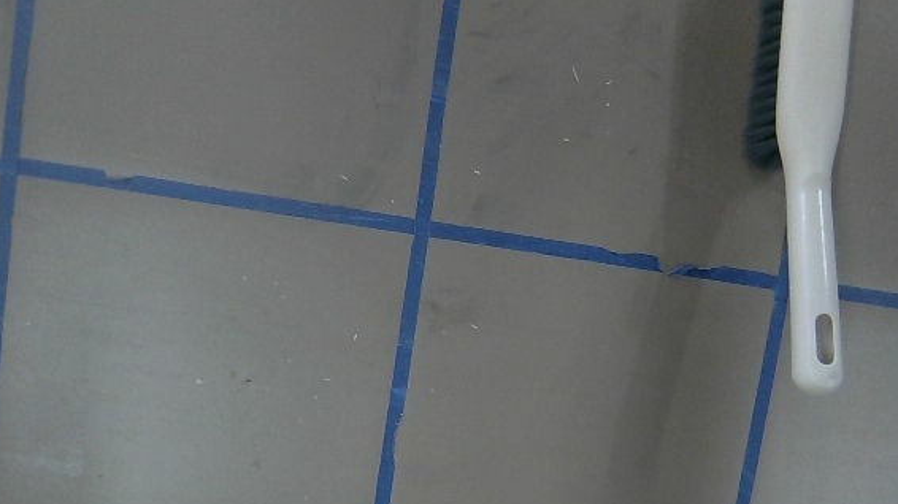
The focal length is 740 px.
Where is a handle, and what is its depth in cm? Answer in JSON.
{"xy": [814, 317], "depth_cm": 39.4}
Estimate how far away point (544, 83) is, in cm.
45.0
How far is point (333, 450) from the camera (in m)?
0.465
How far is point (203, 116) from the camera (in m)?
0.436
